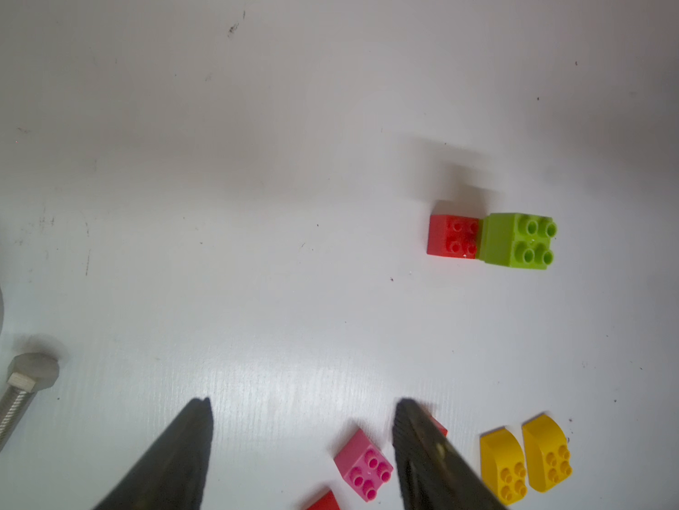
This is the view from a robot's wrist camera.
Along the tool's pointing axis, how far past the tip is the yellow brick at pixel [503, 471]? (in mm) 94
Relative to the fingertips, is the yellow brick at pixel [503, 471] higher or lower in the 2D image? Lower
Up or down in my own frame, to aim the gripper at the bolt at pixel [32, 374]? down
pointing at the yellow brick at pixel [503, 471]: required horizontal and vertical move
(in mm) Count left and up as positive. [-179, -206]
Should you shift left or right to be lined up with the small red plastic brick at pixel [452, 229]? right
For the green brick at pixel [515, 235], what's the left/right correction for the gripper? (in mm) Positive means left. -153
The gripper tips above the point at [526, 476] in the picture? Yes
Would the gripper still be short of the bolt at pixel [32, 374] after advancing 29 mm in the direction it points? Yes
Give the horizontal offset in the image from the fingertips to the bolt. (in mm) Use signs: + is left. +151
